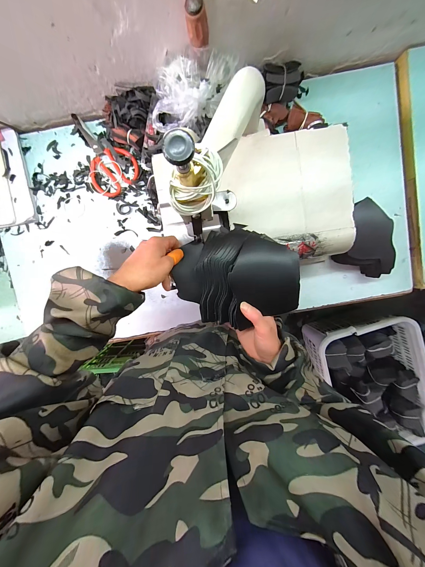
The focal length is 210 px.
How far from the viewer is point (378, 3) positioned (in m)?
0.363

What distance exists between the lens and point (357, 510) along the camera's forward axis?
0.538 feet

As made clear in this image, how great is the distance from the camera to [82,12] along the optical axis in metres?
0.303

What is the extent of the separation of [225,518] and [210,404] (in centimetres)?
9.4

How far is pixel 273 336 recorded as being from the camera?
334 mm

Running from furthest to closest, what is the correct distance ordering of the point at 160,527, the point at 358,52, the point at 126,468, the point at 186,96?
the point at 358,52
the point at 186,96
the point at 126,468
the point at 160,527

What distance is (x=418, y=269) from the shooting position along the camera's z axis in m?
0.506

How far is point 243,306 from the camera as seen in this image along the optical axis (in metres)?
0.324

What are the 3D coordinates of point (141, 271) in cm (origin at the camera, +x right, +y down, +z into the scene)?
(-9.8, -1.6, 28.6)

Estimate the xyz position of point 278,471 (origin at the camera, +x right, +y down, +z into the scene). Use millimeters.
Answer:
(56, 160, 177)

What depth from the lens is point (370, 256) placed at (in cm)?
46.7

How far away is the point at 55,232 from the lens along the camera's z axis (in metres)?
0.518

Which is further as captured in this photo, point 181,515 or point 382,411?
point 382,411

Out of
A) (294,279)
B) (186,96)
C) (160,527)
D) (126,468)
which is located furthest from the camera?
(186,96)

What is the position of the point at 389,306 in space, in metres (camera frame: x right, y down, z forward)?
(0.812, 0.105, 0.952)

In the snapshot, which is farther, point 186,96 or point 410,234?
point 410,234

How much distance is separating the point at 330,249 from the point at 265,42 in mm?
403

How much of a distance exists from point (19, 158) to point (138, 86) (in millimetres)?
332

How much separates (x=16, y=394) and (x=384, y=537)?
0.340 meters

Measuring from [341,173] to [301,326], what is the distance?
1102 mm

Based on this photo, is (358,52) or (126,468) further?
(358,52)

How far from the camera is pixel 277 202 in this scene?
366mm

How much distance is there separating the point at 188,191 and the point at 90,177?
43.4 centimetres
